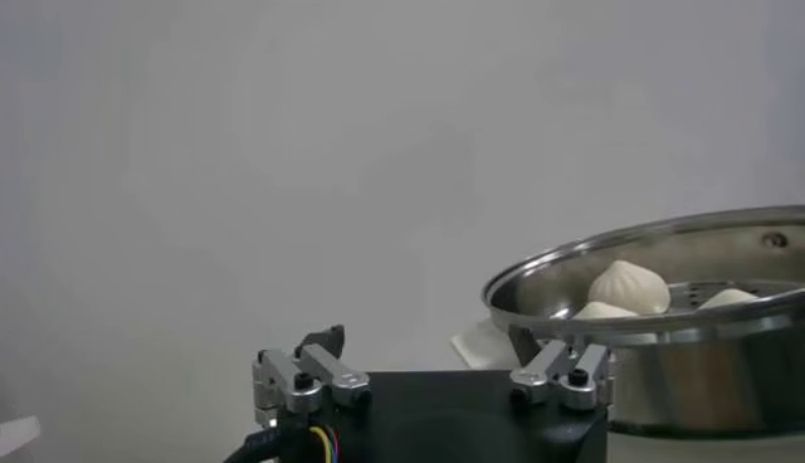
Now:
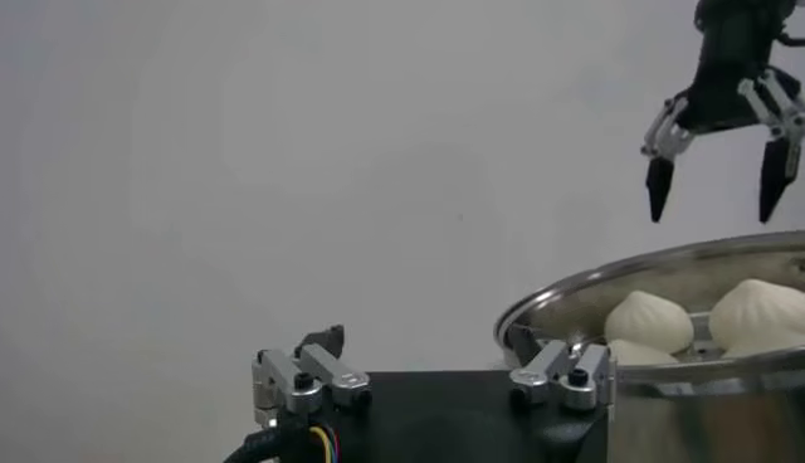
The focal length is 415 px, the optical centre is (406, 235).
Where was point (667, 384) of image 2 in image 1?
[632, 335]
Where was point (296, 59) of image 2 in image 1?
[296, 28]
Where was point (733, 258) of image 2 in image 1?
[711, 232]
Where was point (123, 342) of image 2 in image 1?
[127, 303]
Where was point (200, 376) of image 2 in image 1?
[201, 337]
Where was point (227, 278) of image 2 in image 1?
[227, 243]
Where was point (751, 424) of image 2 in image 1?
[703, 368]
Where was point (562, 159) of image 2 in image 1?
[557, 135]
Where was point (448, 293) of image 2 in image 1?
[441, 263]
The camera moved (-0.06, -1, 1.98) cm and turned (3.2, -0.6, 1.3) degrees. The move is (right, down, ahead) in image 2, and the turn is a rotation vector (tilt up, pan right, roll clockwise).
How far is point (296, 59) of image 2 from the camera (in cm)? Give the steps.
Match in image 1: (296, 28)
Lens distortion: small
With the camera's turn undone = (296, 28) rotated by (-3.2, 0.6, -1.3) degrees = (299, 59)
Disparity in x = 299 - 296 = 3 px, too small to triangulate
Estimated depth: about 60.8 cm
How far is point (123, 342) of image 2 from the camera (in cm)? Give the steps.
Match in image 1: (127, 303)
Lens distortion: small
With the camera's turn undone = (127, 303) rotated by (-3.2, 0.6, -1.3) degrees = (132, 333)
Disparity in x = 132 - 123 = 9 px, too small to triangulate
Estimated depth: about 59.1 cm
